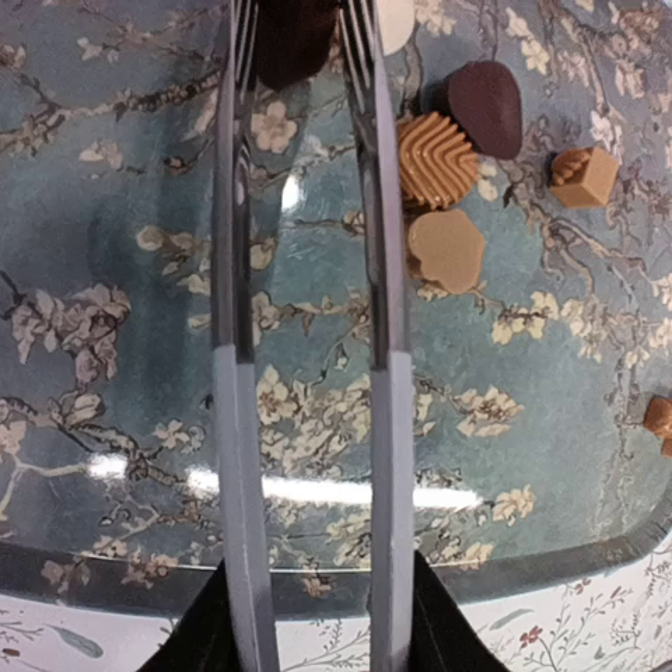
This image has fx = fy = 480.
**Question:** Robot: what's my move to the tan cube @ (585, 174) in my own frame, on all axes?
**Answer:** 0.094 m to the right, 0.074 m up, 0.095 m forward

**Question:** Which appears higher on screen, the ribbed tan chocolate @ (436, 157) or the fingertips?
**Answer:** the ribbed tan chocolate @ (436, 157)

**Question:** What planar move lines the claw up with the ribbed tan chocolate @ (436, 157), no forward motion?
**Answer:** 0.033 m to the right, 0.076 m up

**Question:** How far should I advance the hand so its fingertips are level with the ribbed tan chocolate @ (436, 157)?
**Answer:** 0.078 m

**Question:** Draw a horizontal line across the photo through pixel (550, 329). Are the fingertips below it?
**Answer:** yes

